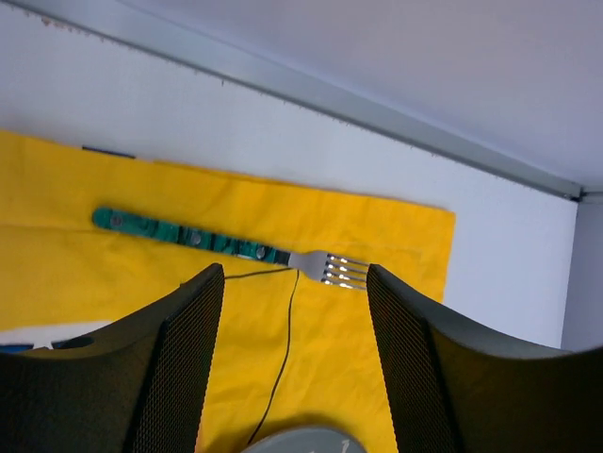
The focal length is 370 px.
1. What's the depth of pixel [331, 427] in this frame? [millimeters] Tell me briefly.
Close to 293 mm.
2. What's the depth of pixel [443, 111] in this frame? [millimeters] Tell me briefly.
Close to 343 mm.
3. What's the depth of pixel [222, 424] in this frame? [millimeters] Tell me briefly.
Close to 250 mm.
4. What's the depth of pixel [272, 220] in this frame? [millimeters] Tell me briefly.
Close to 265 mm.
